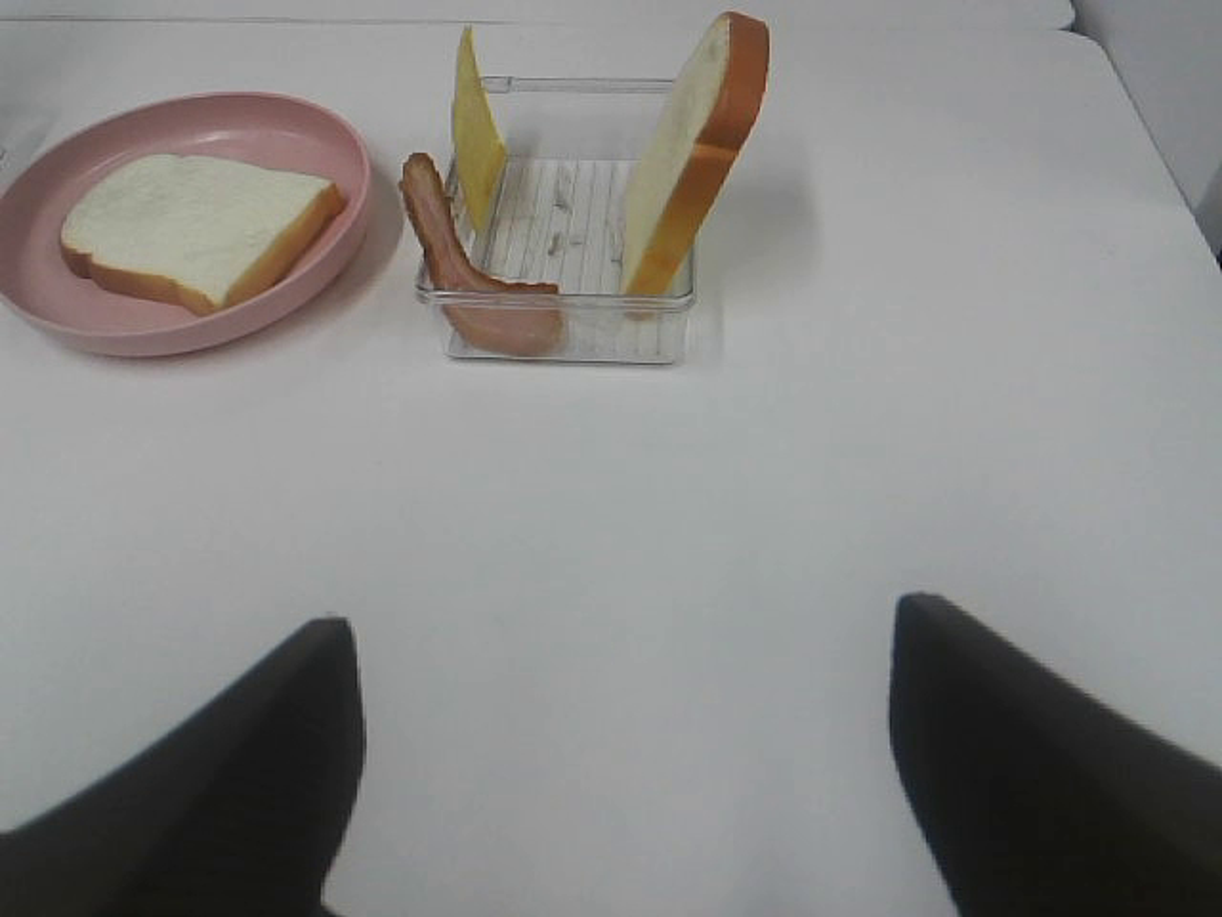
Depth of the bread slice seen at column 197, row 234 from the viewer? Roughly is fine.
51 cm or so.
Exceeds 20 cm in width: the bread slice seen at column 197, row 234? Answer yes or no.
No.
